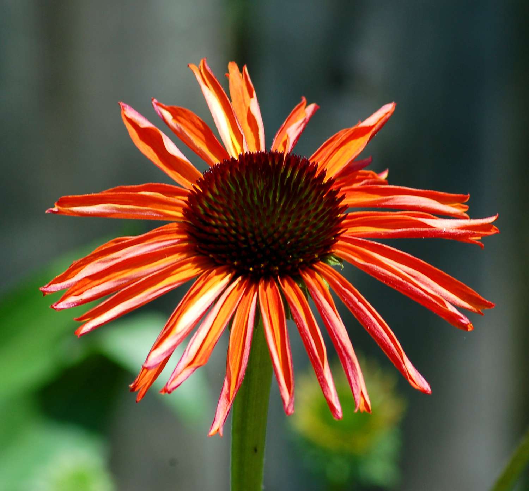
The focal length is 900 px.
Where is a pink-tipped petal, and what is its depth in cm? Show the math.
Location: (236, 356)
Edges: (218, 433), (252, 284)
Apparent size = sqrt((252 - 218)**2 + (433 - 284)**2) = 153 px
Physical size ~ 2.8 cm
Depth = focal length * physical size / apparent size = 900 * 2.8 / 153 = 16.5 cm
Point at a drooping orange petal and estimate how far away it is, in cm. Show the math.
Location: (417, 226)
Edges: (341, 223), (498, 230)
Apparent size = sqrt((498 - 341)**2 + (230 - 223)**2) = 157 px
Physical size ~ 3.2 cm
Depth = focal length * physical size / apparent size = 900 * 3.2 / 157 = 18.3 cm
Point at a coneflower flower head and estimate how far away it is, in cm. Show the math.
Location: (263, 244)
Edges: (50, 212), (491, 234)
Apparent size = sqrt((491 - 50)**2 + (234 - 212)**2) = 442 px
Physical size ~ 9.3 cm
Depth = focal length * physical size / apparent size = 900 * 9.3 / 442 = 18.9 cm
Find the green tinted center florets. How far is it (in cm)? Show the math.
Location: (264, 214)
Edges: (185, 213), (342, 214)
Apparent size = sqrt((342 - 185)**2 + (214 - 213)**2) = 157 px
Physical size ~ 3.4 cm
Depth = focal length * physical size / apparent size = 900 * 3.4 / 157 = 19.5 cm
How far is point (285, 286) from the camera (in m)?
0.181
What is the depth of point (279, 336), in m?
0.168
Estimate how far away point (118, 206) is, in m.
0.188
